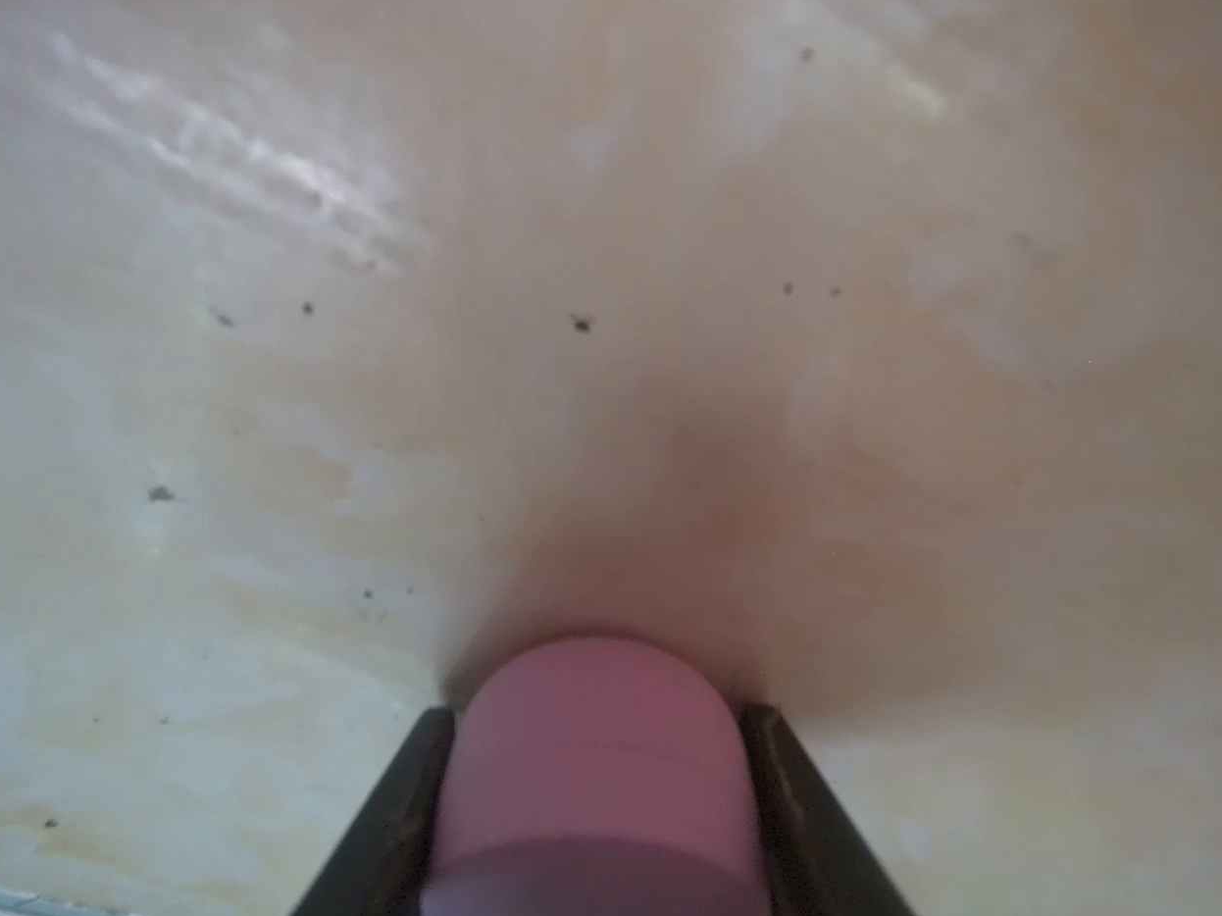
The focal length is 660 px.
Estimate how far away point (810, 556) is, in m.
0.08
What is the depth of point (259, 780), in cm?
11.0
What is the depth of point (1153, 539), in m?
0.08
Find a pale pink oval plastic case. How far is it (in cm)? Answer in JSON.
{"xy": [596, 854], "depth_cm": 6.5}
